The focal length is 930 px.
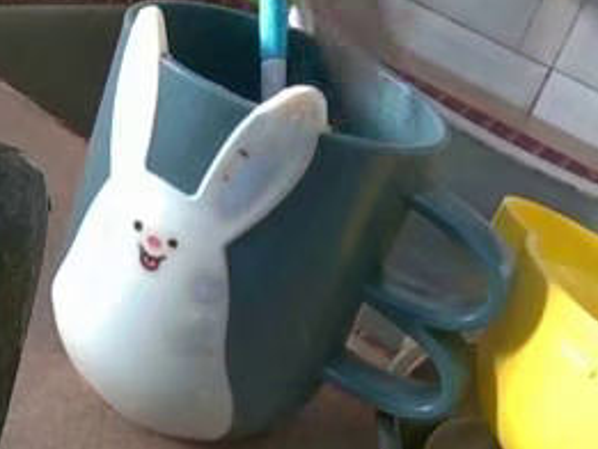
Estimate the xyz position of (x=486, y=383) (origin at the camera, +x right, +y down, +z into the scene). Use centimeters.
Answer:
(4.5, 3.8, 22.9)

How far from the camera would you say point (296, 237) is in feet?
0.664

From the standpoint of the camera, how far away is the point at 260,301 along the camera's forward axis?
209mm

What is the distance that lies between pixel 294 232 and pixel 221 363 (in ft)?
0.125

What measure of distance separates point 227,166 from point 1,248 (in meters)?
0.111

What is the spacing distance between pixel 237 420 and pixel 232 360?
2.0 centimetres

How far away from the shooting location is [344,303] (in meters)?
0.222

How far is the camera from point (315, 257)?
20.7 centimetres

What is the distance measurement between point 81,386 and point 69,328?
0.059ft

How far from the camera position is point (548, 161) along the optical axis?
0.599m

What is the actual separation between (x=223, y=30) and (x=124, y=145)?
6.0cm

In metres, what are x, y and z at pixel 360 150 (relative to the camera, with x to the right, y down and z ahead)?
(0.013, -0.016, 0.193)

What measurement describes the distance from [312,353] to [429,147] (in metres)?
0.059

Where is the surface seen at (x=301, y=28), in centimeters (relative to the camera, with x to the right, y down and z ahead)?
(0.0, -5.6, 25.9)

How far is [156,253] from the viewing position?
0.676ft

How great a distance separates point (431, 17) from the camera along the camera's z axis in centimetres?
72.1

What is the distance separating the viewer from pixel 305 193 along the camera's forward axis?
19.6 cm

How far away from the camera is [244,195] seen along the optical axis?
0.638 feet

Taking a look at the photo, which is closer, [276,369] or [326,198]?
[326,198]
